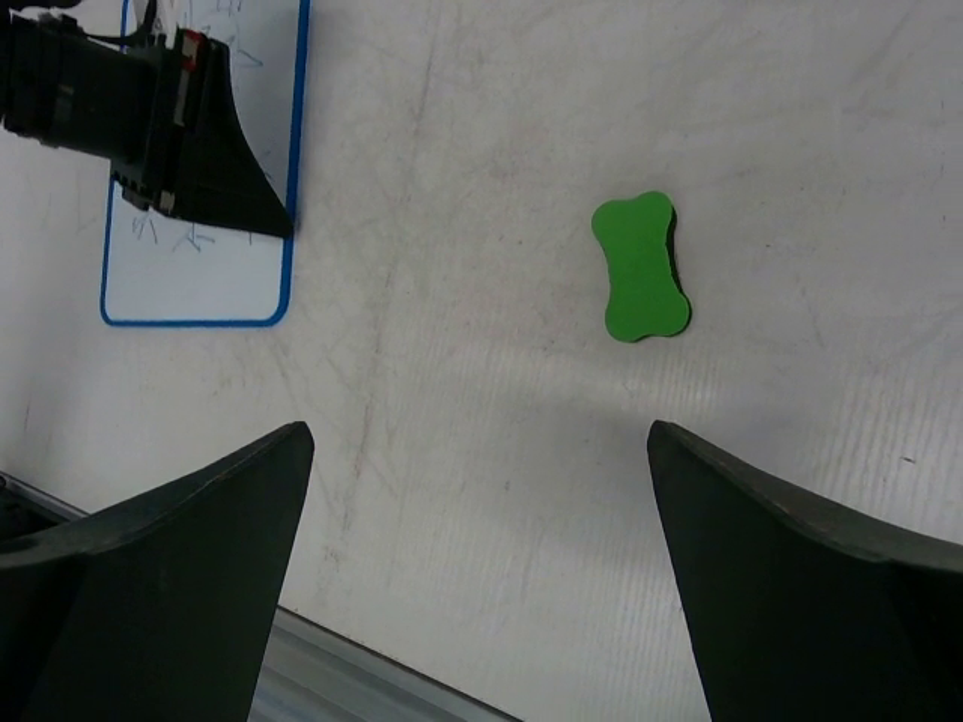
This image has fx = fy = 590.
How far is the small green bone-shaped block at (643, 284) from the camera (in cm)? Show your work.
Physical size ~ 6.8 cm
Endpoints: (629, 200), (652, 335)
Size in the image = sqrt((652 - 629)**2 + (335 - 200)**2) = 137 px
Depth = focal length * physical size / size in the image = 590 * 6.8 / 137 = 29.3 cm
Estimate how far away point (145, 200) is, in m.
0.325
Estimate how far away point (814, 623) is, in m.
0.076
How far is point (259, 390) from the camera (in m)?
0.413
